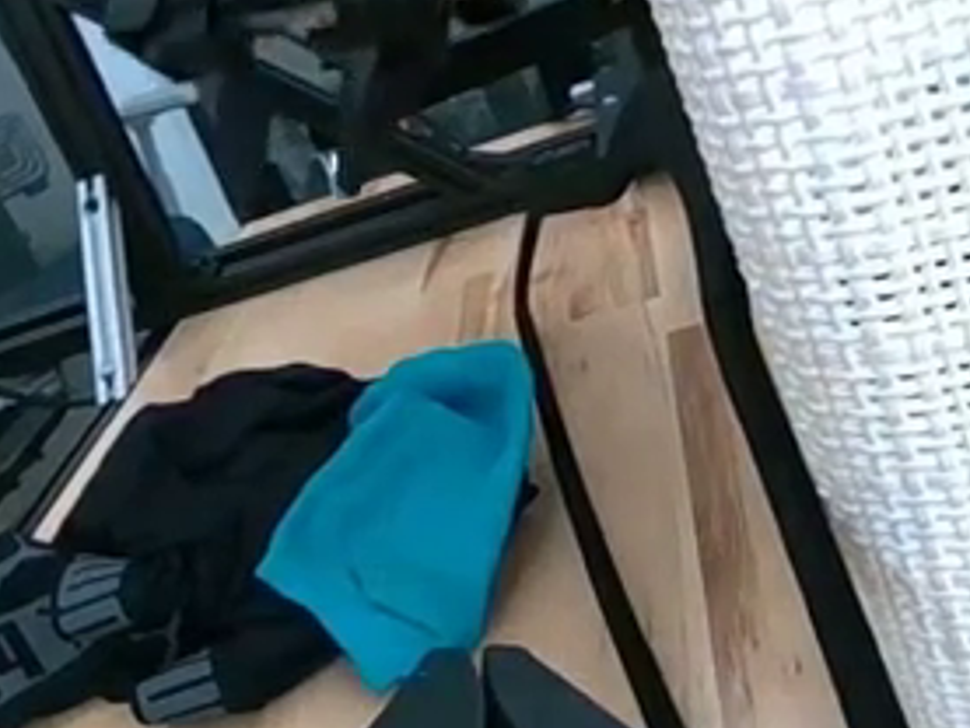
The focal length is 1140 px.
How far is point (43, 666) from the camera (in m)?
0.407
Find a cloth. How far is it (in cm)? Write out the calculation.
Position in the image: (386, 544)
Opposite edges: (339, 645), (522, 359)
Apparent size = sqrt((522 - 339)^2 + (645 - 359)^2) = 340 px
Real size ≈ 12.1 cm
Distance = focal length * real size / apparent size = 1140 * 12.1 / 340 = 40.6 cm
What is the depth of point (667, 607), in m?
0.347
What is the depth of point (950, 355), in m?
0.178
